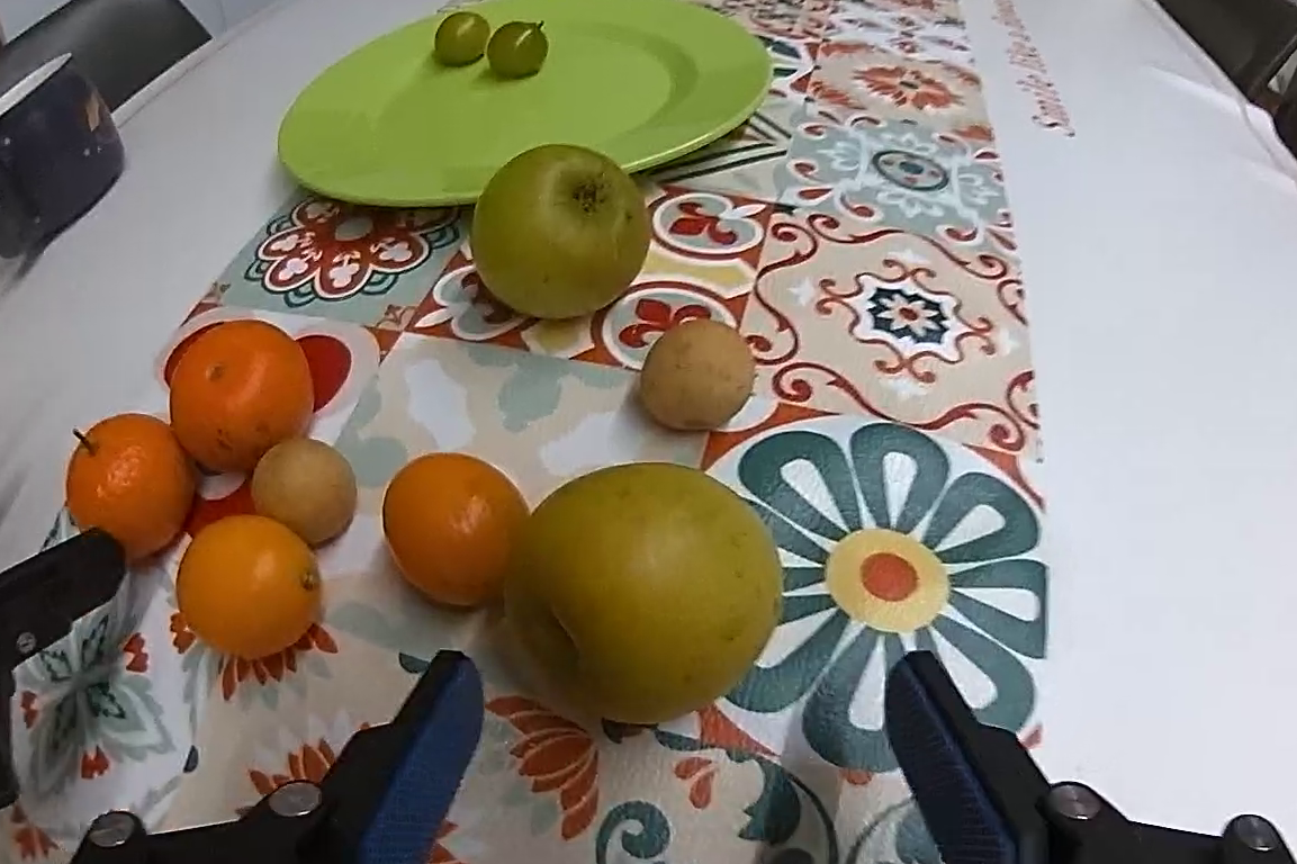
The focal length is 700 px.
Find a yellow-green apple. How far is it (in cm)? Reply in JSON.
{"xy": [647, 592], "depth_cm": 10.6}
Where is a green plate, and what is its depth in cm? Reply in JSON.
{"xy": [405, 147], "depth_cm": 24.8}
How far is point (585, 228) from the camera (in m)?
0.167
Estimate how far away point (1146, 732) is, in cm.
13.3
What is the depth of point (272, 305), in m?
0.205
